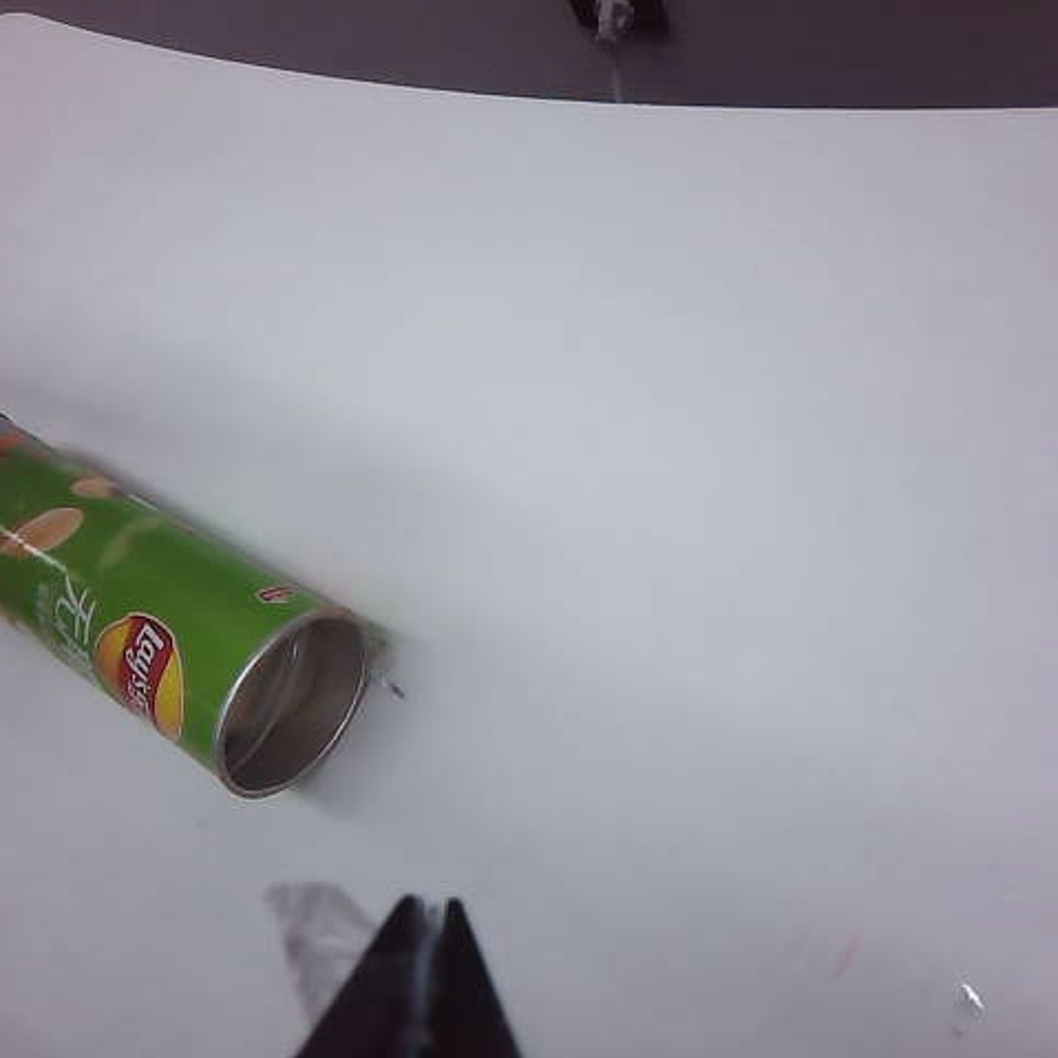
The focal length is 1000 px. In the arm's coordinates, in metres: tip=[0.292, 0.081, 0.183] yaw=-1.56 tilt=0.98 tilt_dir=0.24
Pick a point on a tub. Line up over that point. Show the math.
Tub: pixel (102, 597)
Spot straight below the gripper: (747, 941)
Gap right in the picture: about -0.193 m
Gap up in the picture: about 0.100 m
Picture right, in the arm's axes = (cos(yaw), sin(yaw)) = (cos(-1.56), sin(-1.56)) = (0.011, -1.000)
Picture up, in the arm's axes = (-sin(yaw), cos(yaw)) = (1.000, 0.011)
Move = gap right * picture right + gap up * picture up = -0.193 * (0.011, -1.000) + 0.100 * (1.000, 0.011) = (0.098, 0.194) m
New position = tip + move = (0.292, 0.081) + (0.098, 0.194) = (0.390, 0.275) m
Length of the move = sqrt(0.098^2 + 0.194^2) = 0.217 m
Already lined up (within 0.02 m)? 0.217 >= 0.02, so no
